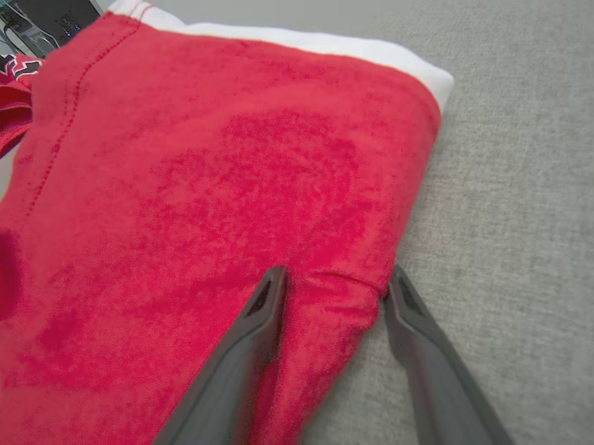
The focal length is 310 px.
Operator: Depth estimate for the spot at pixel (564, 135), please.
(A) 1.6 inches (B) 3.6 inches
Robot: (B)
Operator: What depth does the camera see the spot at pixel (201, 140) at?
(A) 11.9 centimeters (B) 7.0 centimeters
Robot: (A)
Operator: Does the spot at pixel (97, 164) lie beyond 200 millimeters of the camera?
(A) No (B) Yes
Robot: (A)
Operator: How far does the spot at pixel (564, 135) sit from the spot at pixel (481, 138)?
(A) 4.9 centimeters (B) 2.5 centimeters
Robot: (B)
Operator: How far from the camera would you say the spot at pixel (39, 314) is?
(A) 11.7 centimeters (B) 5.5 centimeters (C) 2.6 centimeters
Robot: (A)
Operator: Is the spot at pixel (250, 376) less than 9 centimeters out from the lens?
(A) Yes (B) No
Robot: (A)
